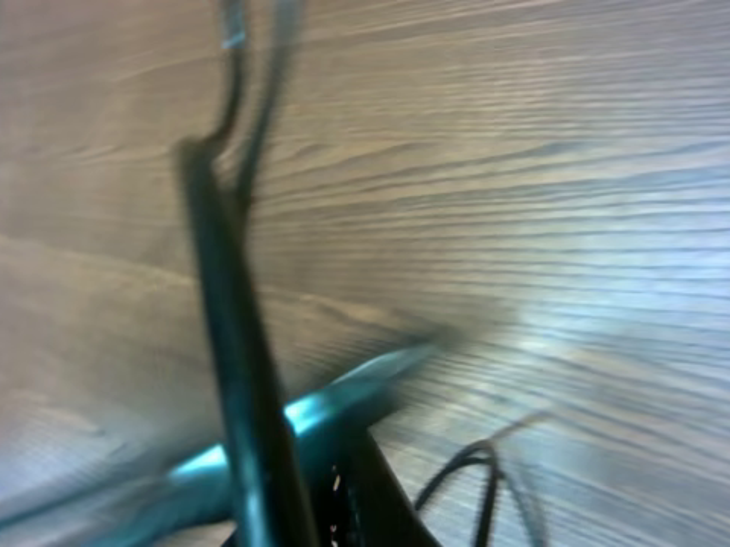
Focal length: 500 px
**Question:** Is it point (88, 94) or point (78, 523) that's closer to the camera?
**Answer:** Point (78, 523).

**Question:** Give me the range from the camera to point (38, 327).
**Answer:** 21 inches.

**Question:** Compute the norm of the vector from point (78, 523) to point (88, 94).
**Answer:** 18 inches.

